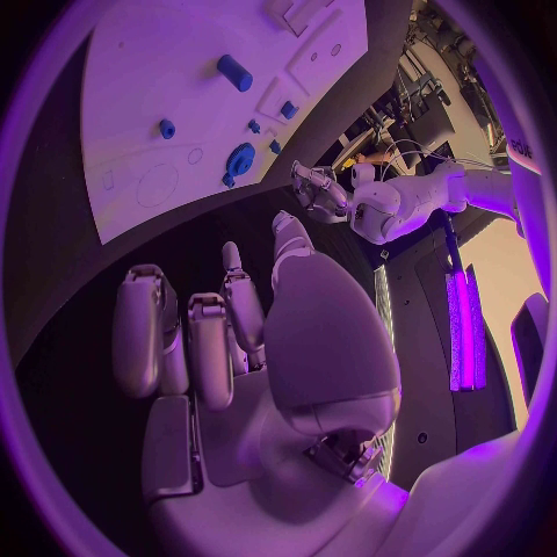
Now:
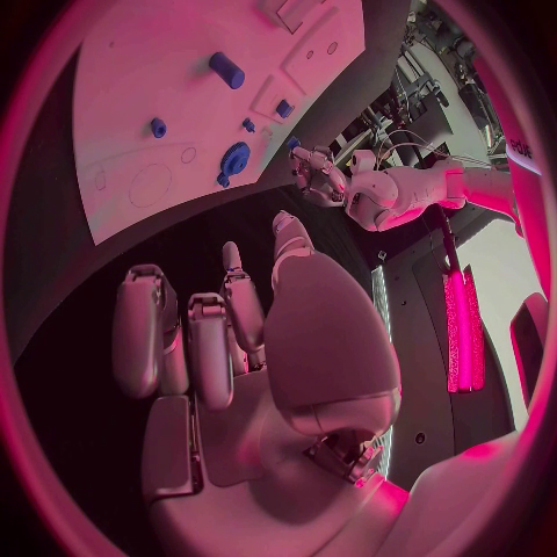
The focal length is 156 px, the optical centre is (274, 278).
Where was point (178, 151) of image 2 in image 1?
[185, 152]
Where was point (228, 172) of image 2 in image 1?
[233, 172]
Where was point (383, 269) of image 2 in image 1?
[385, 268]
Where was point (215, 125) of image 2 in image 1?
[221, 127]
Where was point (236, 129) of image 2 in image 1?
[241, 130]
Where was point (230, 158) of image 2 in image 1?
[235, 159]
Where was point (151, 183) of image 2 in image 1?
[158, 184]
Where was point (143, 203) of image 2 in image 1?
[150, 203]
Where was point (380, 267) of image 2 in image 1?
[382, 266]
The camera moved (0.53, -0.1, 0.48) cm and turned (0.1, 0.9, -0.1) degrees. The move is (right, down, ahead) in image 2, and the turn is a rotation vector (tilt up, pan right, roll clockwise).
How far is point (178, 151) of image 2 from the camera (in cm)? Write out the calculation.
Match in image 1: (185, 152)
Lens distortion: too large to triangulate
Estimated depth: about 15.4 cm
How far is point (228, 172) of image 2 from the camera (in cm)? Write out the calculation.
Match in image 1: (233, 172)
Lens distortion: too large to triangulate
Estimated depth: about 25.6 cm
